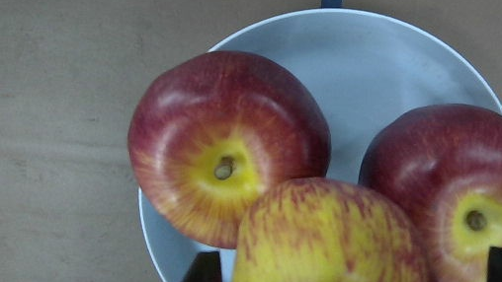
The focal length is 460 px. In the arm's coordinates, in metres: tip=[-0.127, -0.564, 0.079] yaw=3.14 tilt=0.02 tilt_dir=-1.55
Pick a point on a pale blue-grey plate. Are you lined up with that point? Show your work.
Pale blue-grey plate: pixel (376, 58)
Where the gripper would land: (341, 193)
Error right in the image ≈ 0.018 m
Error up in the image ≈ 0.069 m
Image right, in the arm's axes = (cos(yaw), sin(yaw)) = (cos(3.14), sin(3.14)) = (-1.000, 0.002)
Image up, in the arm's axes = (-sin(yaw), cos(yaw)) = (-0.002, -1.000)
Move = error right * image right + error up * image up = 0.018 * (-1.000, 0.002) + 0.069 * (-0.002, -1.000) = (-0.018, -0.069) m
New position = tip + move = (-0.127, -0.564) + (-0.018, -0.069) = (-0.145, -0.633) m
Distance to move = sqrt((-0.018)^2 + (-0.069)^2) = 0.071 m
Lined up (within 0.02 m)? 0.071 >= 0.02, so no
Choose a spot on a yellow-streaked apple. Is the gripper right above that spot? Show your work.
Yellow-streaked apple: pixel (336, 263)
Where the gripper would land: (341, 193)
Error right in the image ≈ -0.006 m
Error up in the image ≈ 0.020 m (measured in the arm's xy plane; from this camera angle, the point appears below the landing spot)
Image right, in the arm's axes = (cos(yaw), sin(yaw)) = (cos(3.14), sin(3.14)) = (-1.000, 0.002)
Image up, in the arm's axes = (-sin(yaw), cos(yaw)) = (-0.002, -1.000)
Move = error right * image right + error up * image up = -0.006 * (-1.000, 0.002) + 0.020 * (-0.002, -1.000) = (0.006, -0.020) m
New position = tip + move = (-0.127, -0.564) + (0.006, -0.020) = (-0.121, -0.584) m
Distance to move = sqrt(0.006^2 + (-0.020)^2) = 0.021 m
Lined up (within 0.02 m)? 0.021 >= 0.02, so no
